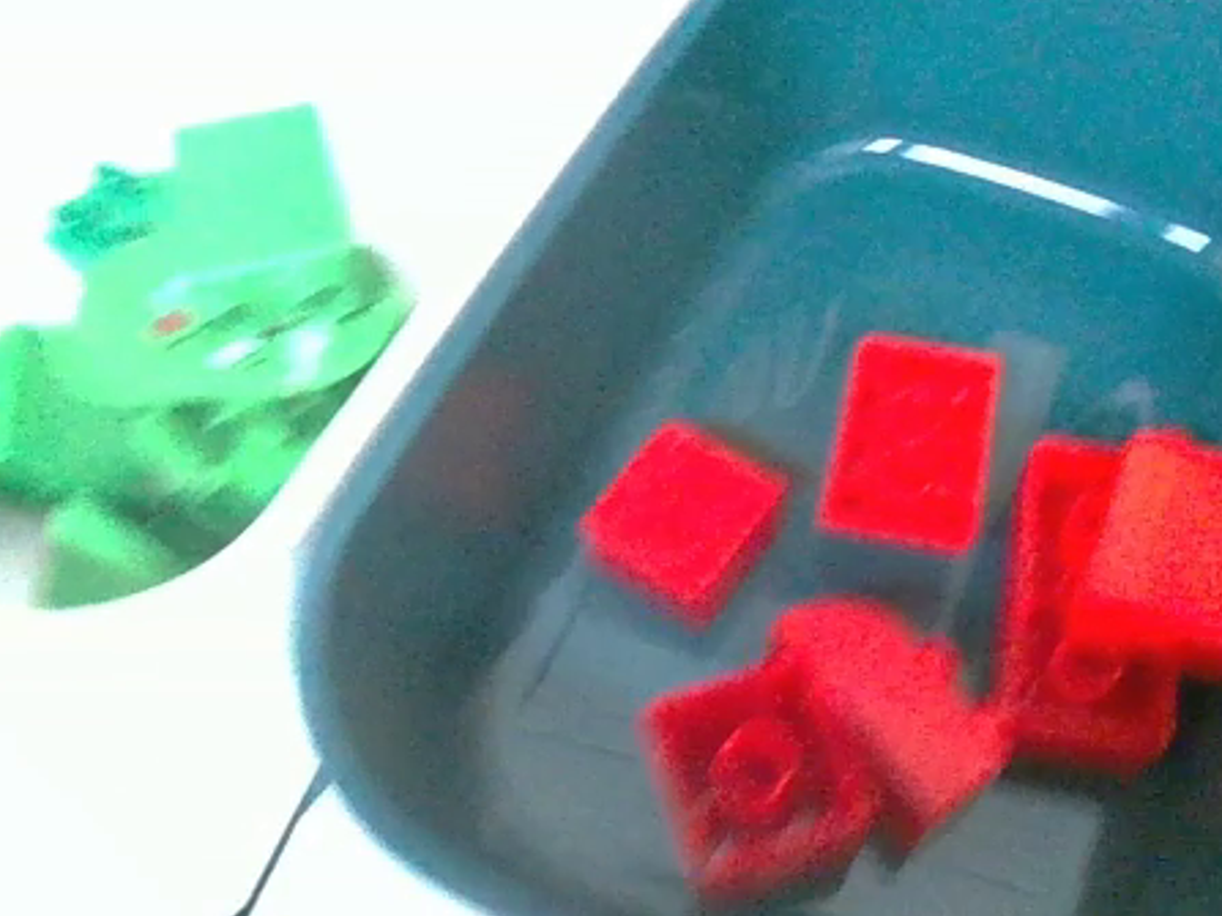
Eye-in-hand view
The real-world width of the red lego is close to 3.3 centimeters.
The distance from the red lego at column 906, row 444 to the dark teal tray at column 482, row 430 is 8.9 centimeters.
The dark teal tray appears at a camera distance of 20.5 centimeters.
